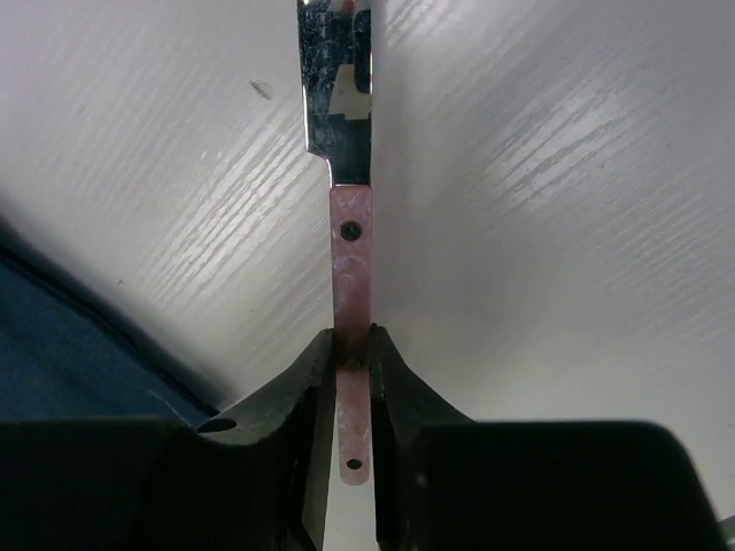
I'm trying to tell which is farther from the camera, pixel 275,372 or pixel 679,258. pixel 275,372
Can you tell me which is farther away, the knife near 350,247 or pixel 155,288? pixel 155,288
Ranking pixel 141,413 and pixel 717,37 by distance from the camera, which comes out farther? pixel 141,413
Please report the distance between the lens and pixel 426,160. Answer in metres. about 0.138 m
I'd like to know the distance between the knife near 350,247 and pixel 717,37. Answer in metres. about 0.113 m
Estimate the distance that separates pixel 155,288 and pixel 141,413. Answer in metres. about 0.057 m
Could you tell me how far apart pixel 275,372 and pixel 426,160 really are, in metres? about 0.098 m
